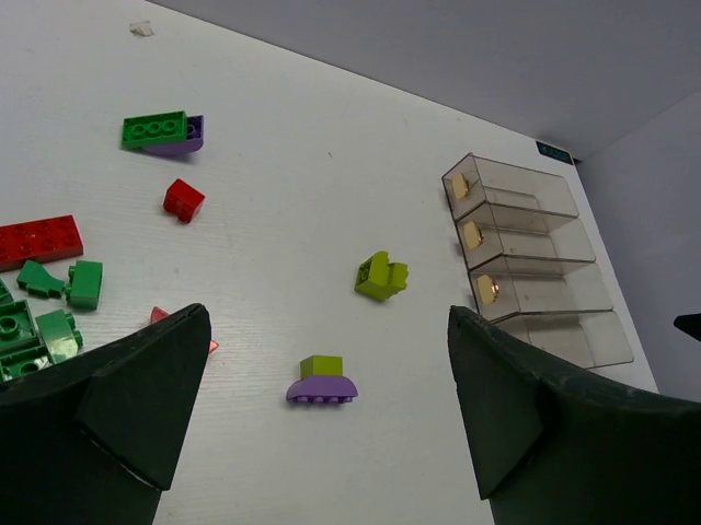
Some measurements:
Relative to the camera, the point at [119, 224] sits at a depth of 407 mm.
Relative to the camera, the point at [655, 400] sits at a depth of 68 mm.
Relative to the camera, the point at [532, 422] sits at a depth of 82 mm.
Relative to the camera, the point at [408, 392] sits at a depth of 487 mm.
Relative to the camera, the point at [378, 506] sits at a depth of 421 mm.
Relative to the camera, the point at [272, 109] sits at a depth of 553 mm.
